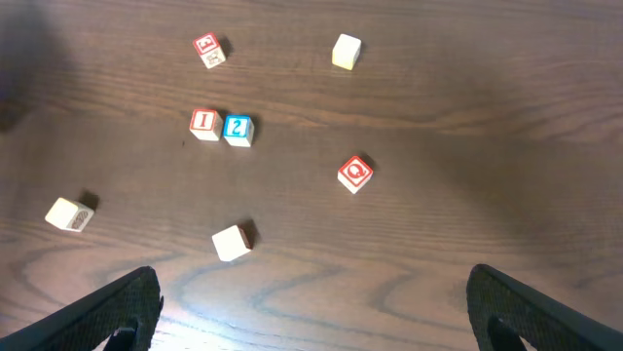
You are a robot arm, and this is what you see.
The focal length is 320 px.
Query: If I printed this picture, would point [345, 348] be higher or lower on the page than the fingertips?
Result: Point [345, 348] is lower in the picture.
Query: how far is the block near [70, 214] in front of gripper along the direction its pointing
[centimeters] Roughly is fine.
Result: Around 25 cm to go.
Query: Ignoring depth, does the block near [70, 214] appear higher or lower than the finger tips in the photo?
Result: In the photo, the block near [70, 214] appears higher than the finger tips.
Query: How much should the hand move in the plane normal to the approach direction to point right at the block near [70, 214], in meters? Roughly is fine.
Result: Shift 0.29 m to the left and 0.13 m down.
